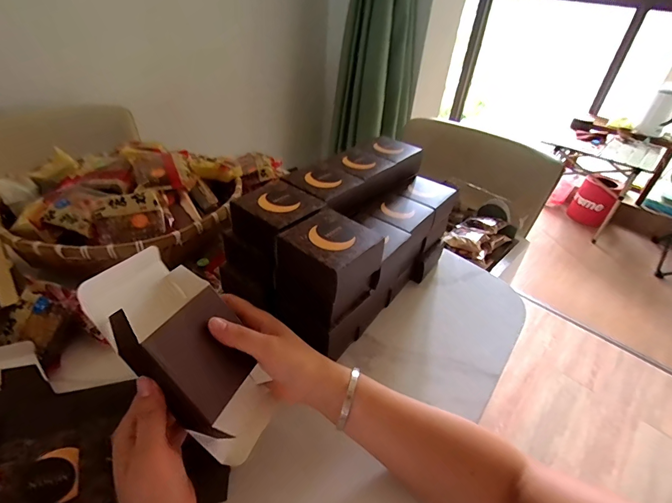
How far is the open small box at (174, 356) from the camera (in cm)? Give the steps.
Opposite edges: (88, 279), (247, 458)
Real size ≈ 20.7 cm
Size in pixels = sqrt((247 - 88)^2 + (458 - 279)^2) = 239 px
Focal length ≈ 370 px
Distance = focal length * real size / size in pixels = 370 * 20.7 / 239 = 32.0 cm
